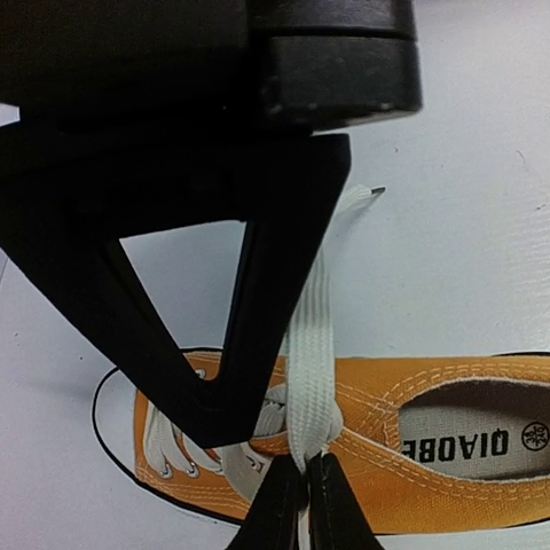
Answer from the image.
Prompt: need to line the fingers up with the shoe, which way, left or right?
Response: Right.

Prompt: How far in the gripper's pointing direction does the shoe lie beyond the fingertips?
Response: 2.9 centimetres.

